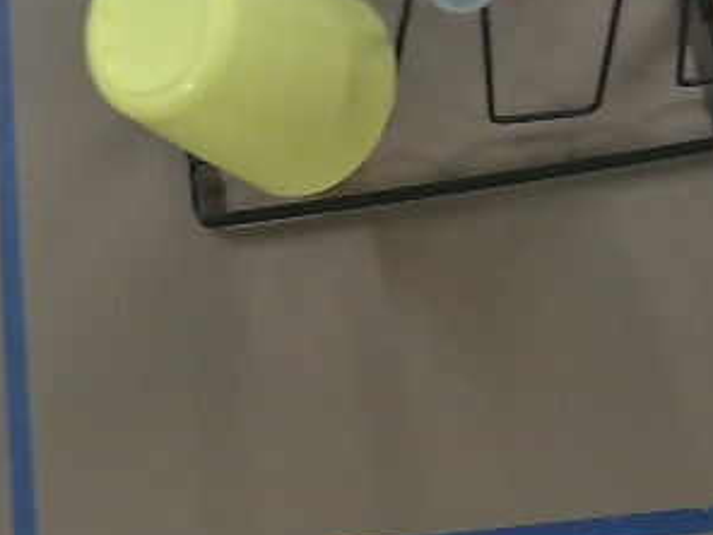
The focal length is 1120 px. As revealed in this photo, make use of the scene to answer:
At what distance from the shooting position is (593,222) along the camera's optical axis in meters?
0.464

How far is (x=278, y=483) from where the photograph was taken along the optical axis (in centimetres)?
44.6

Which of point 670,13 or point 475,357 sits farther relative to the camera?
point 670,13

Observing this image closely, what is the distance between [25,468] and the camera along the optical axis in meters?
0.455

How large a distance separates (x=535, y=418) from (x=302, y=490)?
97 millimetres

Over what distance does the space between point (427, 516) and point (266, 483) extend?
6.5 centimetres

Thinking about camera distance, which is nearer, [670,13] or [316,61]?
[316,61]

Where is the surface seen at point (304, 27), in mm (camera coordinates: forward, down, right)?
(342, -73, -16)

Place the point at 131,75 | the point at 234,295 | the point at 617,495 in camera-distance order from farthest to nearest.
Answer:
the point at 234,295
the point at 617,495
the point at 131,75

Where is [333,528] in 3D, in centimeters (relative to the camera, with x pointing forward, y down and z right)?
(43.9, 10.3, -0.9)

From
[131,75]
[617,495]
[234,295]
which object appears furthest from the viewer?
[234,295]

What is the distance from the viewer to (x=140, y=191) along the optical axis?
484mm

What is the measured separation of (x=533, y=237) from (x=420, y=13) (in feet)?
0.367

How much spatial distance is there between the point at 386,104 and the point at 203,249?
0.428ft

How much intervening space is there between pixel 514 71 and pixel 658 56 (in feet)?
0.195

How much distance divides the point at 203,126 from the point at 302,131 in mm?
36

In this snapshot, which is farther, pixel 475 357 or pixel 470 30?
pixel 470 30

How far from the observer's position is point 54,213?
0.485 metres

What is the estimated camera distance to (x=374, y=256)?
1.536 ft

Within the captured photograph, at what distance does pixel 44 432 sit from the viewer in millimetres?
459

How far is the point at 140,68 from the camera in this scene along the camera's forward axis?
32.6 centimetres

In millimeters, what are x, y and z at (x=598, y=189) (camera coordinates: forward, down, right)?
(468, -32, 99)

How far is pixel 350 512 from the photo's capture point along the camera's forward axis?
1.446 feet
